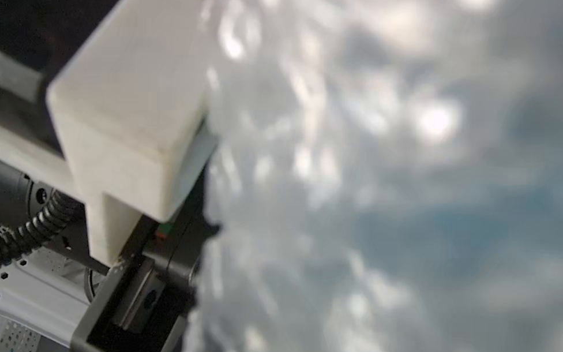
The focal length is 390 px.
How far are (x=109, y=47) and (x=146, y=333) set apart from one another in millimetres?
93

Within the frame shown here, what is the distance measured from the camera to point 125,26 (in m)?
0.063

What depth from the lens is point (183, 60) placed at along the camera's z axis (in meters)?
0.063

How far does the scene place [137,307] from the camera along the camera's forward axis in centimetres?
12.4

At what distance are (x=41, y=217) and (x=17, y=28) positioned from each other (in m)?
0.099

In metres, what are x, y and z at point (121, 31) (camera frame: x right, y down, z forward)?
(-0.026, -0.022, 0.063)

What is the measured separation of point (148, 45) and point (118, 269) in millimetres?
83

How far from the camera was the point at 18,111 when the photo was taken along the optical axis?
0.066 meters

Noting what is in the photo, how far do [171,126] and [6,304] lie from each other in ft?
1.384

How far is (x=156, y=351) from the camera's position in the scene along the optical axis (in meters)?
0.126

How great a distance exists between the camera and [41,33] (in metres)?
0.061

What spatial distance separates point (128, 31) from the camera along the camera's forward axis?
0.063 metres

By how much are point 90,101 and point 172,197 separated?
1.9 centimetres

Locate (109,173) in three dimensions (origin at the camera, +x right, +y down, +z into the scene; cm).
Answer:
(-3.0, 0.0, 6.8)

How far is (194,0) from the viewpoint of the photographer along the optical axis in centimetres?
6.7

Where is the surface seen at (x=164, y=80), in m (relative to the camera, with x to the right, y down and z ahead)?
(-0.018, -0.014, 0.061)

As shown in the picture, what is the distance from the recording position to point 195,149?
6.4cm
